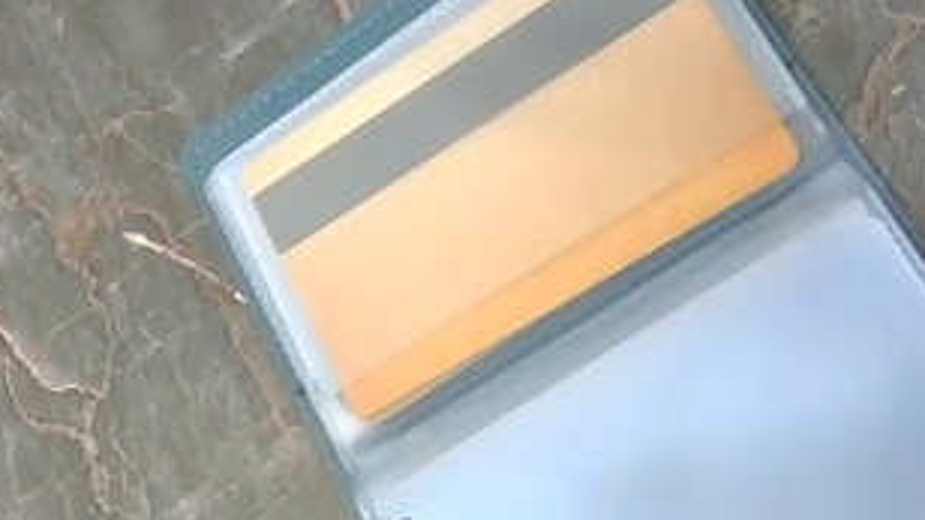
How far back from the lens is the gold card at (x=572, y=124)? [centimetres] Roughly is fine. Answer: 22 centimetres
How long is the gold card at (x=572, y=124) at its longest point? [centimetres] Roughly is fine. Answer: 9 centimetres
